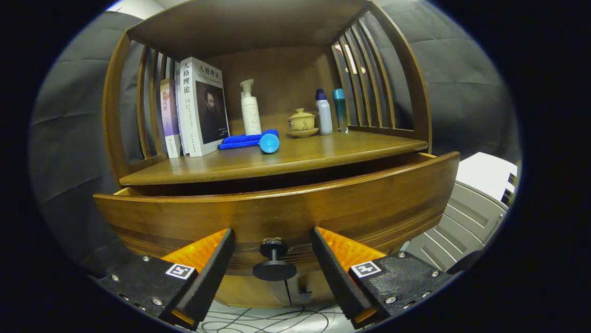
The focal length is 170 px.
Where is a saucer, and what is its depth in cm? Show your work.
Position in the image: (301, 133)
Endpoints: (287, 135), (317, 131)
Span in the image = √((317 − 287)² + (135 − 131)²) = 30 px
Real span ≈ 7.7 cm
Depth = focal length × real span / span in the image = 170 × 7.7 / 30 = 43.6 cm
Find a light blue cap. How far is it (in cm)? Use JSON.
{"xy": [269, 142], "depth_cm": 27.2}
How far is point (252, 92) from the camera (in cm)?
50.6
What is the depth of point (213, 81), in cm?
39.2
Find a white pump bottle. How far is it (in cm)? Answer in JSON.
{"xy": [249, 101], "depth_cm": 41.0}
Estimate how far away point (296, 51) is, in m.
0.467
